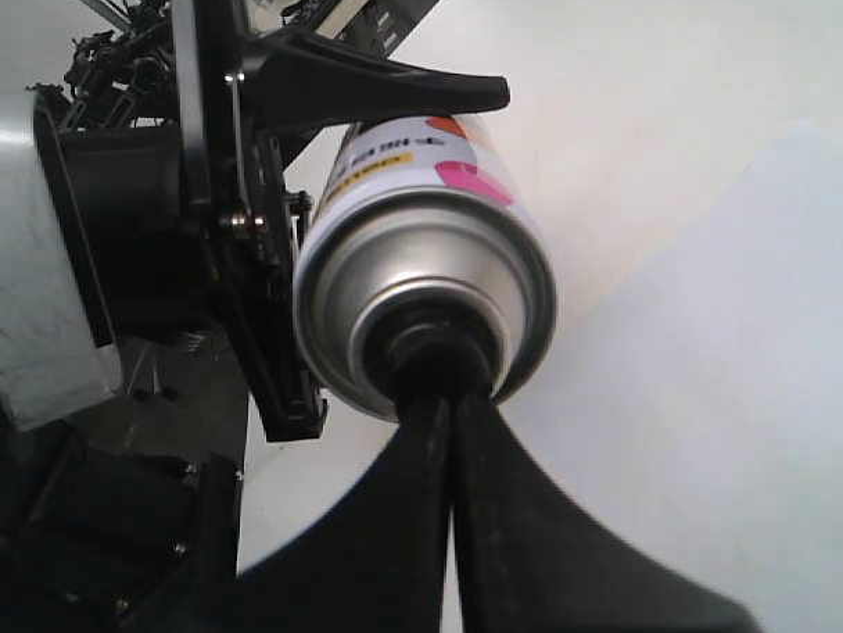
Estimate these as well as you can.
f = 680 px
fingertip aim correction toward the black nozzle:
3 millimeters to the left, 20 millimeters up
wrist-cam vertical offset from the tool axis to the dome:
29 millimeters up
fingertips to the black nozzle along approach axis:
12 millimeters
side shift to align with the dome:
6 millimeters to the left
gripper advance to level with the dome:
22 millimeters
